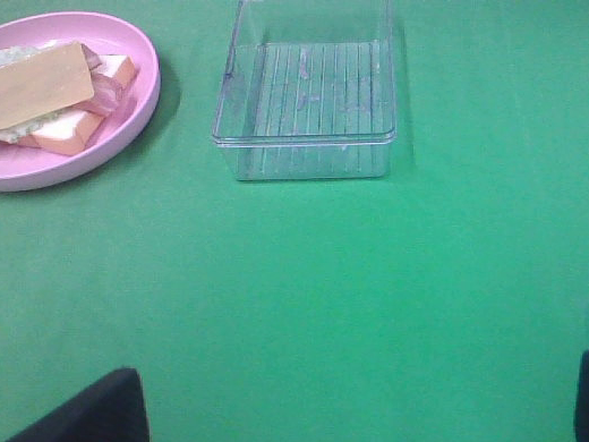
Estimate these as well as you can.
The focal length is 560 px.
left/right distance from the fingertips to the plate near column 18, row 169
left 25.3cm
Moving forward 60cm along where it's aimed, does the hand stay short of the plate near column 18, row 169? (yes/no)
no
